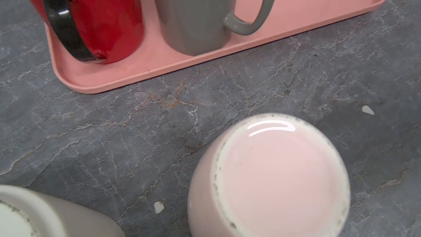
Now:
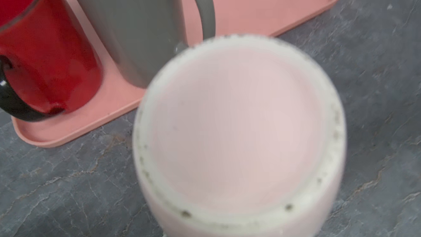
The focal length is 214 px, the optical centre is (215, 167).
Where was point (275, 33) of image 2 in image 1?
[317, 24]
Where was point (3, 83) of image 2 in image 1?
[63, 12]
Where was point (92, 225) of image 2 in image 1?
[120, 176]
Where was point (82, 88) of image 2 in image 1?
[125, 40]
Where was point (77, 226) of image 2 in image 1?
[104, 174]
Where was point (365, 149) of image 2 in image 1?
[392, 149]
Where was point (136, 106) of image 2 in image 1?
[174, 69]
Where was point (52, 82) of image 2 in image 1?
[102, 26]
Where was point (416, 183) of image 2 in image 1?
out of view
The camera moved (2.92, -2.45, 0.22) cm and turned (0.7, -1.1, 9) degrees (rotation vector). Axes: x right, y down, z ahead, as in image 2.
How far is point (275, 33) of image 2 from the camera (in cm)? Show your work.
Match in image 1: (317, 24)
Lens distortion: small, but non-square pixels can throw off triangulation
Depth ≈ 23.6 cm
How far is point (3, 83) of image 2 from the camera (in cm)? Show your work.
Match in image 1: (63, 12)
Lens distortion: small, but non-square pixels can throw off triangulation
Depth ≈ 13.3 cm
